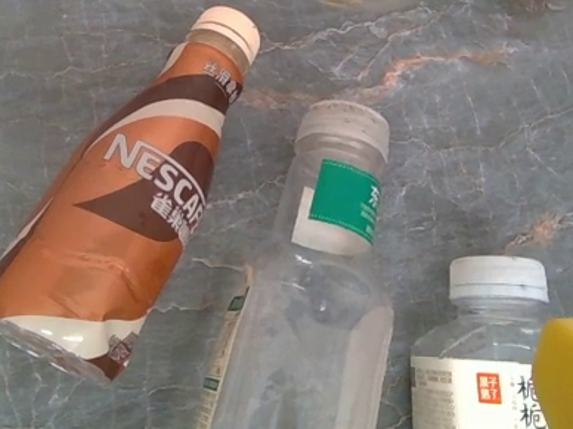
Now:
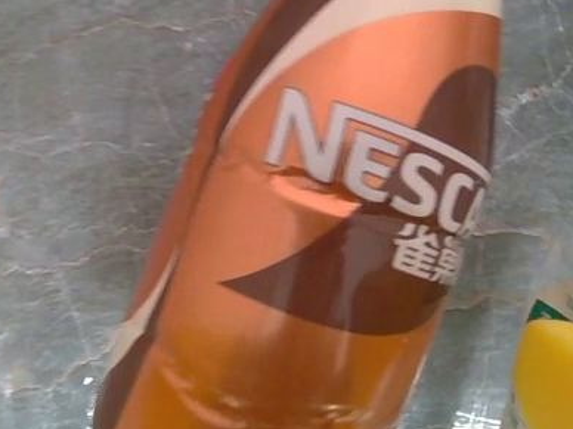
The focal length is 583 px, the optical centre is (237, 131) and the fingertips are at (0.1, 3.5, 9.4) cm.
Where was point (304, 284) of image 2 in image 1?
[111, 206]
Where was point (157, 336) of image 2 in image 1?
[34, 232]
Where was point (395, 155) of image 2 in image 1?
[158, 163]
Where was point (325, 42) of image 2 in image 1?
[138, 119]
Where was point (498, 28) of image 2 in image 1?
[217, 139]
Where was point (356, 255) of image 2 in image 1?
[135, 197]
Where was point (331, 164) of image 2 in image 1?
[131, 161]
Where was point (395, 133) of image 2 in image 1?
[160, 155]
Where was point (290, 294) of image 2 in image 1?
[103, 209]
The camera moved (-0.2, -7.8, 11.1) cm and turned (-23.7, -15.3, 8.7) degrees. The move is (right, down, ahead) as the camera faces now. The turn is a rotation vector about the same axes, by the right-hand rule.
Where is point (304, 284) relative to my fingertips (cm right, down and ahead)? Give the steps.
Match in image 1: (111, 206)
Lens distortion: small
Corrected for the turn = (111, 206) rotated by (23.7, 15.3, -8.7) degrees = (263, -33)
Parallax in y = -33 − 284 = -317 px
Pixels from centre = -33 − 131 = -164 px
Depth = (focal length × move down − pixels from centre × move ahead) / parallax = (583 × (-7.8) − (-164) × 11.1) / (-317) = (-4547.4 − (-1820.4)) / (-317) = -2727 / (-317) = 8.6 cm
Right of the camera = (x − centre x) × depth / focal length = (304 − 237) × 8.6 / 583 = 1.0 cm
Down from the camera = (y − centre y) × depth / focal length = (284 − 131) × 8.6 / 583 = 2.3 cm
Offset = (right, down, depth) − fingertips = (1.0, 2.3, 8.6) − (0.1, 3.5, 9.4) = (0.9, -1.2, -0.8) cm
Is that point where the fingertips would close? maybe
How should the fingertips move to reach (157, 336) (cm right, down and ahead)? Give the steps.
Match in image 1: (34, 232)
Lens distortion: small
Corrected for the turn = (34, 232) rotated by (23.7, 15.3, -8.7) degrees = (196, 5)
Parallax in y = 5 − 336 = -331 px
Pixels from centre = 5 − 131 = -126 px
Depth = (focal length × move down − pixels from centre × move ahead) / parallax = (583 × (-7.8) − (-126) × 11.1) / (-331) = (-4547.4 − (-1398.6)) / (-331) = -3148.8 / (-331) = 9.5 cm
Right of the camera = (x − centre x) × depth / focal length = (157 − 237) × 9.5 / 583 = -1.3 cm
Down from the camera = (y − centre y) × depth / focal length = (336 − 131) × 9.5 / 583 = 3.3 cm
Offset = (right, down, depth) − fingertips = (-1.3, 3.3, 9.5) − (0.1, 3.5, 9.4) = (-1.4, -0.2, 0.1) cm
Is that point where the fingertips would close? yes
